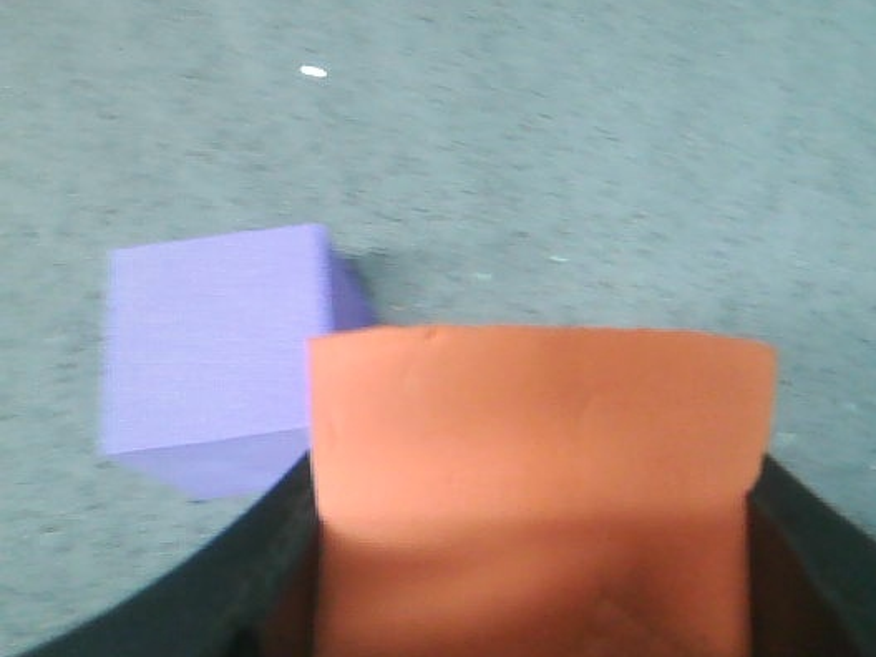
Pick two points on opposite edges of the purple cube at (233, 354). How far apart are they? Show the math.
Physical span ≈ 8.1 cm
Opposite edges: (220, 236), (250, 491)
Span in pixels = √((250 - 220)² + (491 - 236)²) = 257 px
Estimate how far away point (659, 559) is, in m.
0.089
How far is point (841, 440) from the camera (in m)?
0.262
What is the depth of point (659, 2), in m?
0.340
